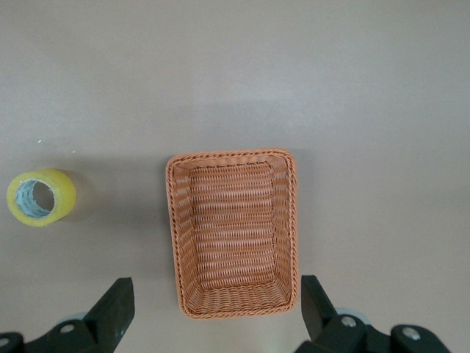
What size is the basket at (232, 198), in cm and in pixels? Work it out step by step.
Actual size ≈ 33.7 cm
Edges: (229, 151), (241, 315)
Size in pixels = √((241 − 229)² + (315 − 151)²) = 164 px
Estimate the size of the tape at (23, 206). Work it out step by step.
Actual size ≈ 10.8 cm
Edges: (35, 170), (47, 224)
Size in pixels = √((47 − 35)² + (224 − 170)²) = 55 px
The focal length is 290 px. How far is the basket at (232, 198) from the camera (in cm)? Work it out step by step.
Distance = focal length × actual size / size in pixels = 290 × 33.7 / 164 = 59.6 cm
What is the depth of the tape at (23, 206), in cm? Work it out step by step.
Distance = focal length × actual size / size in pixels = 290 × 10.8 / 55 = 56.9 cm
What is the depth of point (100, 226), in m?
0.607
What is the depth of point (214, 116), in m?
0.575
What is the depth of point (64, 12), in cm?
53.7
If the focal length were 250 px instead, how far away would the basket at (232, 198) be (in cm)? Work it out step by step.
Distance = focal length × actual size / size in pixels = 250 × 33.7 / 164 = 51.4 cm
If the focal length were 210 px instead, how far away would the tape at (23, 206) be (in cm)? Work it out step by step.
Distance = focal length × actual size / size in pixels = 210 × 10.8 / 55 = 41.2 cm
